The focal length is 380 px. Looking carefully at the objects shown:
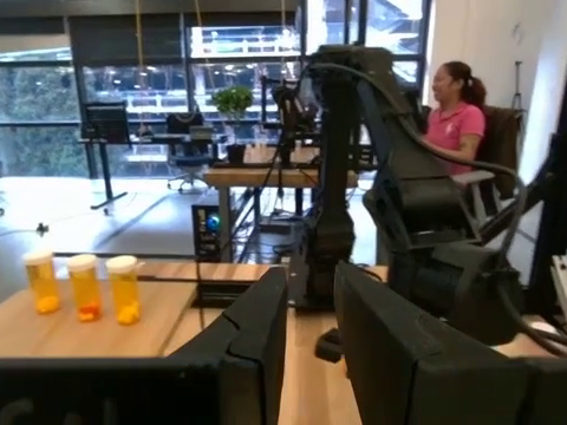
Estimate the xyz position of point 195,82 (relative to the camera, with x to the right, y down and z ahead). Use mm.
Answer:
(-998, -1475, 4300)

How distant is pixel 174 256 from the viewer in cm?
280.9

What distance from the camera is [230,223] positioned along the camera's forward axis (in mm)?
2004

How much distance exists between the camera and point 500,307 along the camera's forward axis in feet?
0.98

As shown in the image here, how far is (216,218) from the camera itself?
2.50 meters

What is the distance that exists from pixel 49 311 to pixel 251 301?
1.232 ft

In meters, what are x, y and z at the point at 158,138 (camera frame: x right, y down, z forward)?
(-1.331, -0.787, 4.042)

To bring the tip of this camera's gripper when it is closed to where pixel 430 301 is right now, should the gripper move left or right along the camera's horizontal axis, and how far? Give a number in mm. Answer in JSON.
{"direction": "right", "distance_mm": 119}

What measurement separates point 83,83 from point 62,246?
2195mm

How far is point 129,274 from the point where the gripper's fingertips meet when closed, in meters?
0.28

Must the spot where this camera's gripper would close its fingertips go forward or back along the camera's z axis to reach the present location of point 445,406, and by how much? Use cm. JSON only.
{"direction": "back", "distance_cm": 6.0}

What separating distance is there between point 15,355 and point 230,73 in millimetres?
4343

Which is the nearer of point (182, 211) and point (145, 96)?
point (182, 211)

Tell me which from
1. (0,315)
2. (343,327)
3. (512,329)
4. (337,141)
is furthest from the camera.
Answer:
(337,141)

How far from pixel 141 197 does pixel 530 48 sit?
445.9cm

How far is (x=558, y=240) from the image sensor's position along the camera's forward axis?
23.84 inches

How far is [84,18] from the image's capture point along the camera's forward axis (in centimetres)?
408.2

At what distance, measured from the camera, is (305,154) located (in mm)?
2061

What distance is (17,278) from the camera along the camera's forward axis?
246.9 centimetres

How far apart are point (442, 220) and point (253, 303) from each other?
322 mm

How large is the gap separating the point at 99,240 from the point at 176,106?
6.255ft

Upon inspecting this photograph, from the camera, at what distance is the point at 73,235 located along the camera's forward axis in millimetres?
3214

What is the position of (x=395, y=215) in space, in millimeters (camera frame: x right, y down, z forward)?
(104, 3, 362)

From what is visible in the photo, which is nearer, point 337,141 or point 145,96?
point 337,141

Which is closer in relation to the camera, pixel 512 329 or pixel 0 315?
pixel 512 329

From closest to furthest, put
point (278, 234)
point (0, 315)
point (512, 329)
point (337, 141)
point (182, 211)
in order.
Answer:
1. point (512, 329)
2. point (0, 315)
3. point (337, 141)
4. point (278, 234)
5. point (182, 211)

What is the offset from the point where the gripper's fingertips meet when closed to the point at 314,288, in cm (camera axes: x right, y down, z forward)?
(4.5, 11.0, 54.3)
